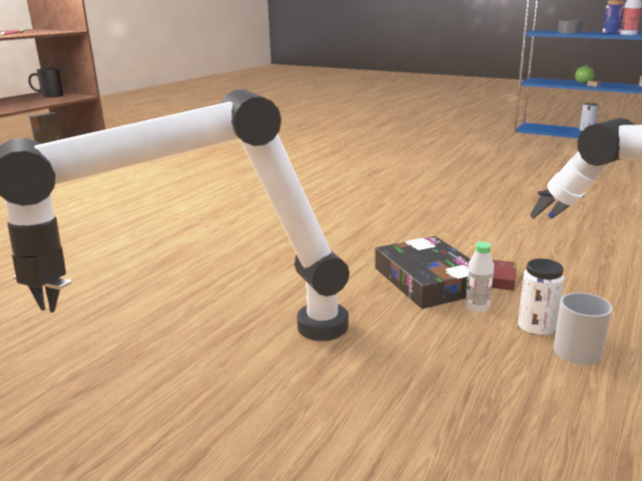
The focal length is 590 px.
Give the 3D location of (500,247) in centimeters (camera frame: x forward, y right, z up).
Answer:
(149.6, 45.8, -1.8)

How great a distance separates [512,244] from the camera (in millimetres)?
1510

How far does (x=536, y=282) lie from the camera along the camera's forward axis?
107.2 cm

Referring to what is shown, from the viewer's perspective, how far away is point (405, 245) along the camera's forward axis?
1385mm

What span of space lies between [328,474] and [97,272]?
0.845 m

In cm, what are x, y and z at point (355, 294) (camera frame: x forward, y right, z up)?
(128.7, 7.6, -11.7)

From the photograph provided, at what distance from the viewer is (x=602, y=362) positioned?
1.029 meters

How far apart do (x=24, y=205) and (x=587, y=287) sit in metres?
1.100

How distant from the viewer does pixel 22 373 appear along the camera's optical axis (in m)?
1.058

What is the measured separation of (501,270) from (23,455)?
97.0 cm

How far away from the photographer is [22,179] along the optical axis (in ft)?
2.677

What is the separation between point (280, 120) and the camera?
93.2cm

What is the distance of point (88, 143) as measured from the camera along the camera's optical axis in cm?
85.3

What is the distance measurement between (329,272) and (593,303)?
0.484 meters

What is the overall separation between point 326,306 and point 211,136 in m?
0.387

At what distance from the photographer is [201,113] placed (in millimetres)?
907

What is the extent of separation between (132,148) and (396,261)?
645mm

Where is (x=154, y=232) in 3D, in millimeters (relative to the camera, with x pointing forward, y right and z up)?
(1647, -452, 22)
